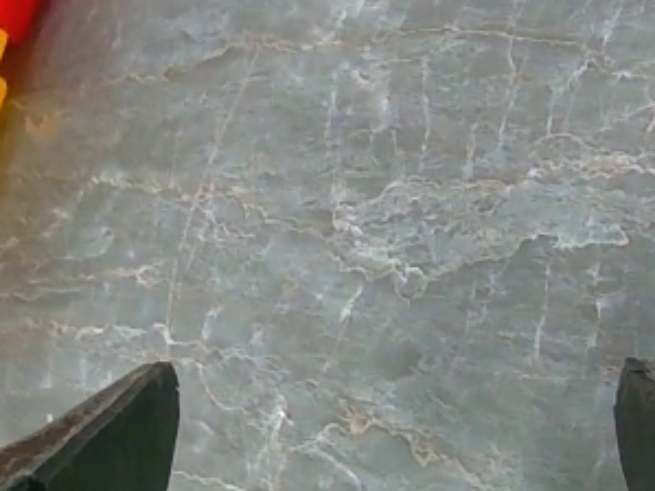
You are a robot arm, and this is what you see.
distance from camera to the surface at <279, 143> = 306 mm.
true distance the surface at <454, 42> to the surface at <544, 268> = 88 mm.
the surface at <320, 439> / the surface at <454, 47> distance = 132 mm.
